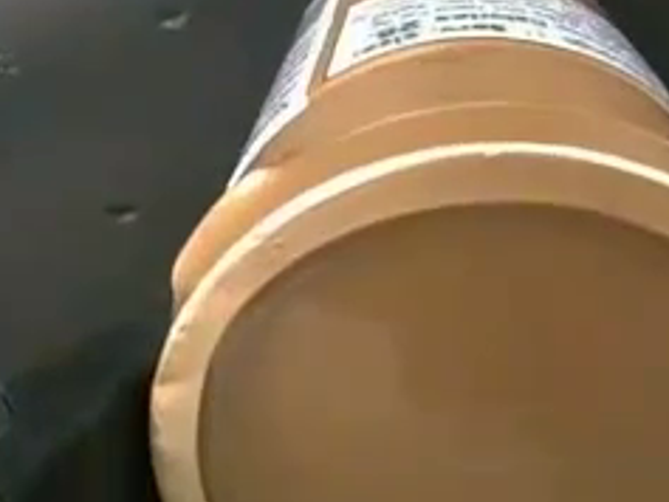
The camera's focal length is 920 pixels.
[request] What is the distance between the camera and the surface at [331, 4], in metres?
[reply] 0.137 metres
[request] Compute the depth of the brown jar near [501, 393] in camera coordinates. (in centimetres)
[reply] 7.6 centimetres
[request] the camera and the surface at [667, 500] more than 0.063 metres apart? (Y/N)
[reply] Y
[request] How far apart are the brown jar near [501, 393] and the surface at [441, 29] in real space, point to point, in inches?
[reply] 1.5 inches
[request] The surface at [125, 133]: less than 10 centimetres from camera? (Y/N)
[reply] N
